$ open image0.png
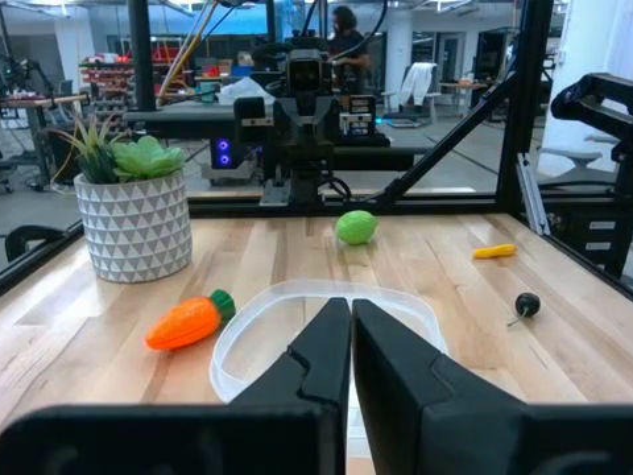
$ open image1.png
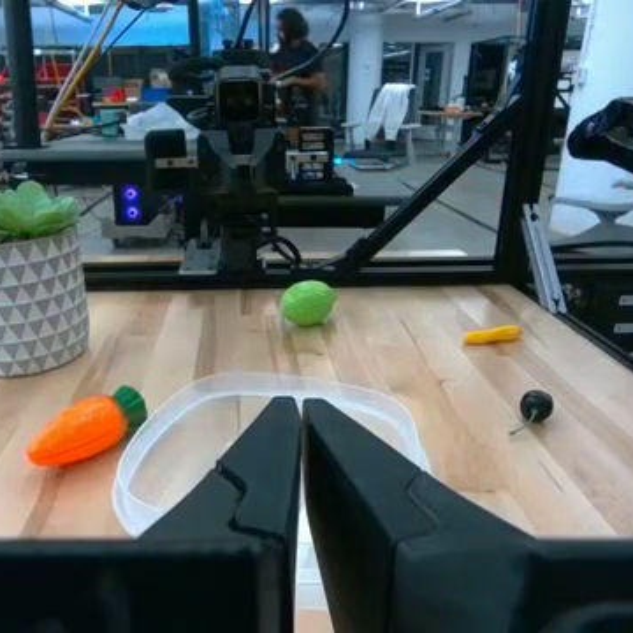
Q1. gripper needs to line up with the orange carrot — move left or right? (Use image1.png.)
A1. Left.

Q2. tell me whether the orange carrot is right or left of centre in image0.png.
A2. Left.

